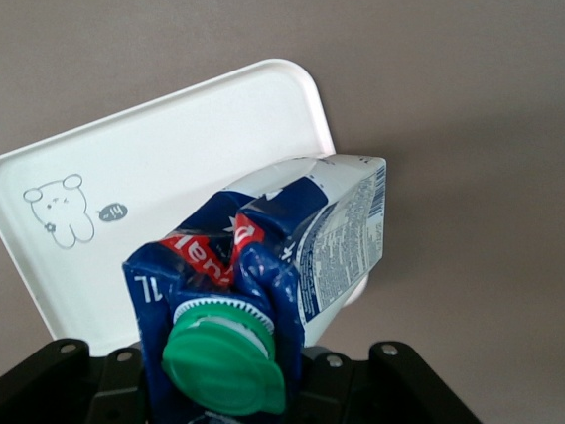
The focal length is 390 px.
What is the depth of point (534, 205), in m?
0.320
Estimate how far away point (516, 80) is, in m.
0.298
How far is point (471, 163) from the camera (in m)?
0.316
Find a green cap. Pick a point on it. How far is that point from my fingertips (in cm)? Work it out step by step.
Where the fingertips would meet: pixel (233, 327), depth ≈ 16.4 cm
Green cap: pixel (219, 361), depth ≈ 9.3 cm
Forward = object depth - fingertip depth = 9.3 - 16.4 = -7.1 cm
Right of the fingertips ≈ 0.1 cm
Down from the fingertips ≈ -1.7 cm
Straight-line distance = sqrt(forward^2 + right^2 + down^2) = sqrt((-7.1)^2 + 0.1^2 + (-1.7)^2) = 7.3 cm
